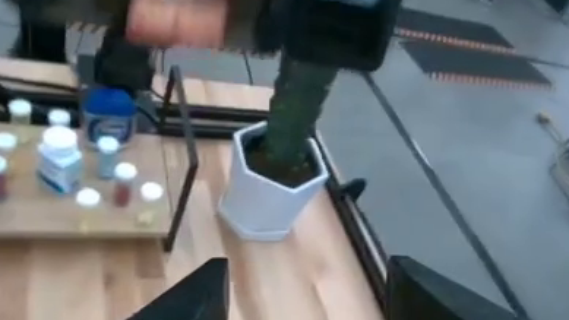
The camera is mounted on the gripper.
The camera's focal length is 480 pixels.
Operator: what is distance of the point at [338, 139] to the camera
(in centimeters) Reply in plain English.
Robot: From where the picture was taken, the point at [338, 139] is about 256.3 centimeters away.
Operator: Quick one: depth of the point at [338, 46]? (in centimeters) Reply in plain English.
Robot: The point at [338, 46] appears at a camera distance of 19.7 centimeters.
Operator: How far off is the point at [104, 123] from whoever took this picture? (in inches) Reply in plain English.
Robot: Seen from the camera, the point at [104, 123] lies at a depth of 26.1 inches.
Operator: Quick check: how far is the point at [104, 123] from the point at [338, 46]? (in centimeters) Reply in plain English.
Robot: The segment joining the point at [104, 123] and the point at [338, 46] has a length of 54.2 centimeters.
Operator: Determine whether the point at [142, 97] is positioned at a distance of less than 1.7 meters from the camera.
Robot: yes
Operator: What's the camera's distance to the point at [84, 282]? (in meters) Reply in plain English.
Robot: The point at [84, 282] is at a depth of 0.588 meters.
